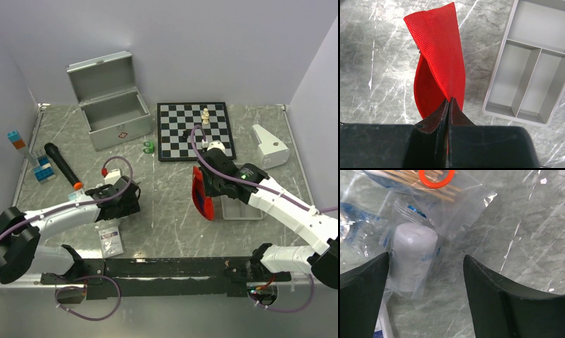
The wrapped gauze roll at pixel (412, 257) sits 2.8 cm from the gripper's fingertips.
